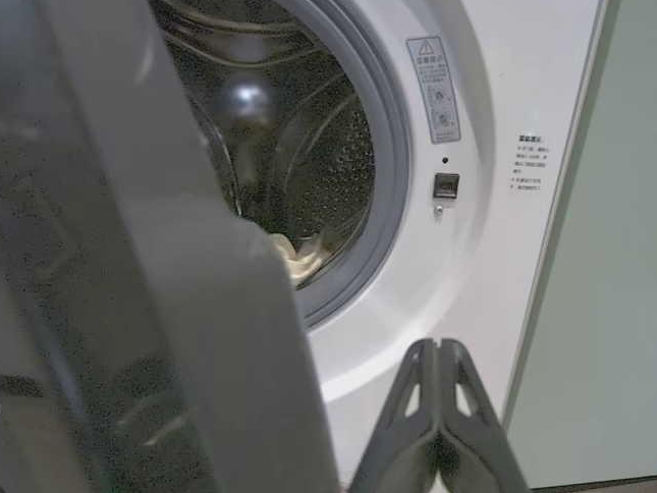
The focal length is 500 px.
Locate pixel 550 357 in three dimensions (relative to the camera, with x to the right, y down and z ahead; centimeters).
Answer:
(23.3, 11.8, 49.3)

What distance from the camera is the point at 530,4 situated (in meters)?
0.35

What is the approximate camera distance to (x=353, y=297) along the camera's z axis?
18.86 inches

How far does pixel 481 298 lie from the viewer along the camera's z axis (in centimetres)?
45.8

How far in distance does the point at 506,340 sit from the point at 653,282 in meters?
0.16

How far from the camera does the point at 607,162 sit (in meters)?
0.40

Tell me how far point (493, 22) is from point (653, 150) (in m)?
0.18

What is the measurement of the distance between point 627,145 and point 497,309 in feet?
0.62

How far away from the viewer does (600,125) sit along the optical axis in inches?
15.12

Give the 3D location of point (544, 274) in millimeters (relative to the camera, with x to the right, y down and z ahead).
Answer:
(205, 27, 451)

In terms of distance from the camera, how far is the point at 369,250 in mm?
454

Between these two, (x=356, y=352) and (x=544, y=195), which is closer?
(x=544, y=195)

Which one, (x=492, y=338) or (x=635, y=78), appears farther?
(x=492, y=338)

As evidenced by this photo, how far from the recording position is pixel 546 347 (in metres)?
0.49

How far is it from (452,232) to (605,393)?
288mm

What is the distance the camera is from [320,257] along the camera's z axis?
1.757 feet

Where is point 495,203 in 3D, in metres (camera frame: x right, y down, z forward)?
(0.141, -0.037, 0.413)

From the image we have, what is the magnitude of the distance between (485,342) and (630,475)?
355 millimetres

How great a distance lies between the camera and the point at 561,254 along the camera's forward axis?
438 mm

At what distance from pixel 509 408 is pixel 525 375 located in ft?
0.17

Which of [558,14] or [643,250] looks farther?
[643,250]
